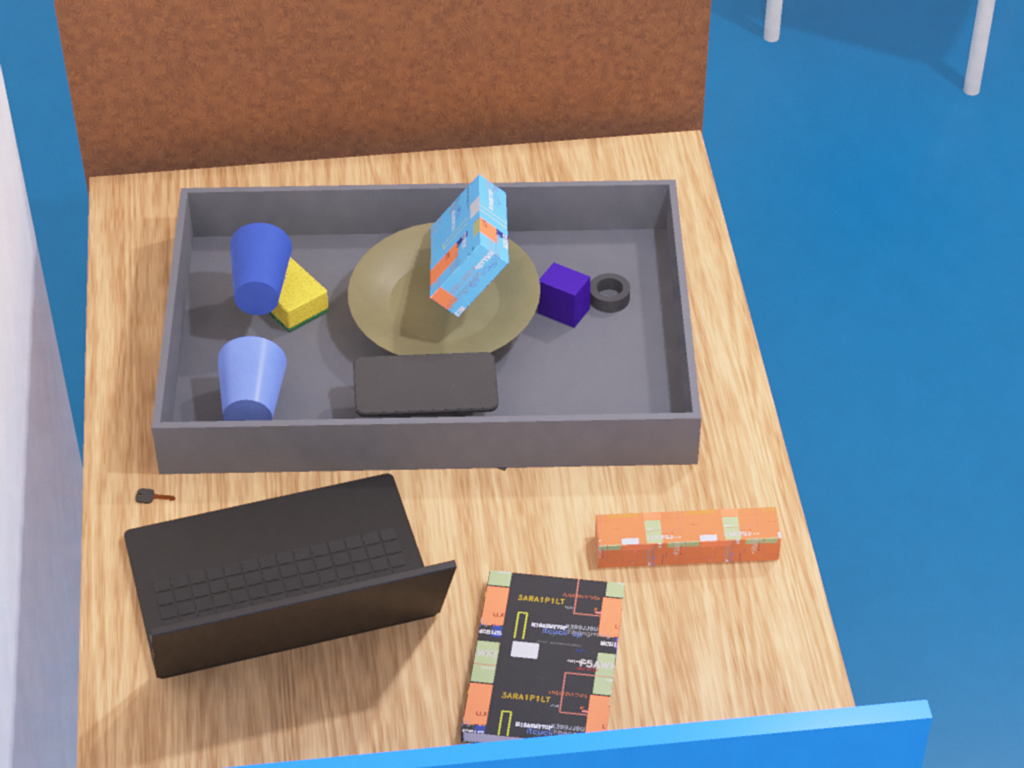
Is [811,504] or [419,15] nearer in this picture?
[419,15]

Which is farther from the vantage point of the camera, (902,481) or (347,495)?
(902,481)

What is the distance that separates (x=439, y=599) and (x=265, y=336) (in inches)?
19.71

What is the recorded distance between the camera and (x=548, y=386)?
8.727 ft

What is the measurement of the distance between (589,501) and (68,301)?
1.489 metres

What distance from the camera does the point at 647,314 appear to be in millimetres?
2743

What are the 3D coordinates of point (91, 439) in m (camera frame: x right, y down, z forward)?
(-0.475, 0.063, 2.609)

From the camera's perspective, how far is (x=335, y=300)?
2.762 m

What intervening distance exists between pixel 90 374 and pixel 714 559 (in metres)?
0.762

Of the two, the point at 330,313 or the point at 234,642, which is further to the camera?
the point at 330,313

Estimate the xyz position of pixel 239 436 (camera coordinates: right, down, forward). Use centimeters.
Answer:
(-29.8, 5.7, 253.0)

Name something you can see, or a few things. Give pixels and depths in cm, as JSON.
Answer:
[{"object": "key", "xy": [150, 495], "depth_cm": 254.5}, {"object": "cup", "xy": [259, 266], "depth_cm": 265.2}]

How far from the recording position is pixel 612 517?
8.120ft

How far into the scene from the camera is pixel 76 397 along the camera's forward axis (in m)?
3.611

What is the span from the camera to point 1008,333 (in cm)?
370.0

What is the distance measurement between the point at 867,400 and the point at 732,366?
960 mm

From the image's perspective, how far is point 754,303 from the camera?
375.2cm

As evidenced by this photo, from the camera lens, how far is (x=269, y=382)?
2.583 meters
